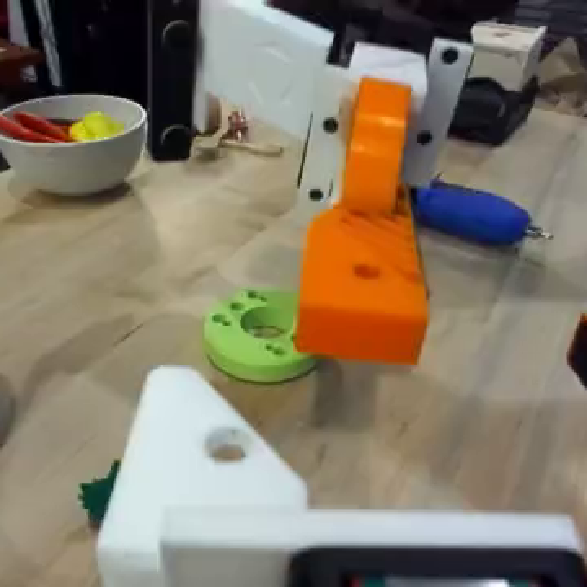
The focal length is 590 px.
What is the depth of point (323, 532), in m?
0.115
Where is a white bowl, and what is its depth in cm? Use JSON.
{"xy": [70, 147], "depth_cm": 54.3}
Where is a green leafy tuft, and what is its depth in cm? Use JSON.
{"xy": [93, 488], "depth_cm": 30.0}
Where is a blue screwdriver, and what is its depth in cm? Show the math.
Pixel: (472, 212)
Edges: (474, 242), (486, 191)
Apparent size = √((486 - 474)² + (242 - 191)²) = 52 px
Physical size ≈ 4.8 cm
Depth = focal length × physical size / apparent size = 590 × 4.8 / 52 = 54.5 cm
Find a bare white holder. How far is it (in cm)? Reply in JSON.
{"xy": [212, 465], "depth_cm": 14.1}
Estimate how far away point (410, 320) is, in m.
0.162
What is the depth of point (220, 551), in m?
0.115
